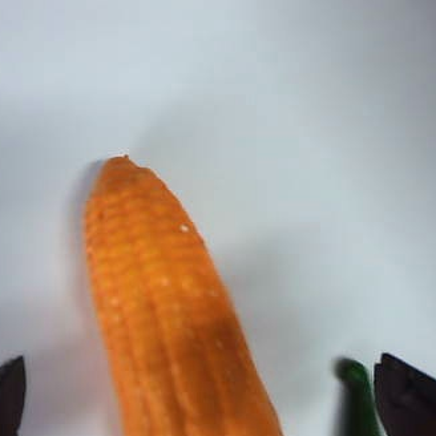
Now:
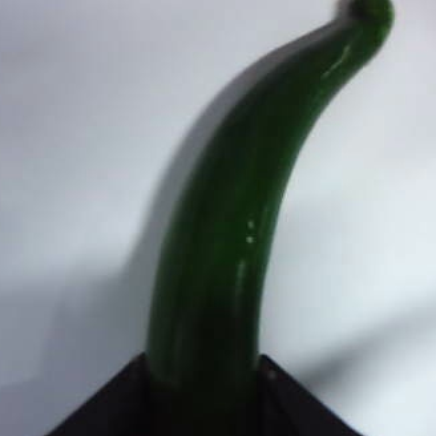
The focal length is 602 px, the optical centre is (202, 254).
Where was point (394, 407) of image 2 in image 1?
out of view
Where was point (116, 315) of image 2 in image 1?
out of view
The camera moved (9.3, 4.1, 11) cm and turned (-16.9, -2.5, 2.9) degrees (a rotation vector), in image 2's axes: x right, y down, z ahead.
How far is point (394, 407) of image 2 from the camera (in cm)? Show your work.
Same point in image 1: out of view, so can't triangulate
Depth ~ 15.3 cm
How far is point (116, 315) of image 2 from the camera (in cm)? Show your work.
Same point in image 1: out of view, so can't triangulate
Depth ~ 13.7 cm
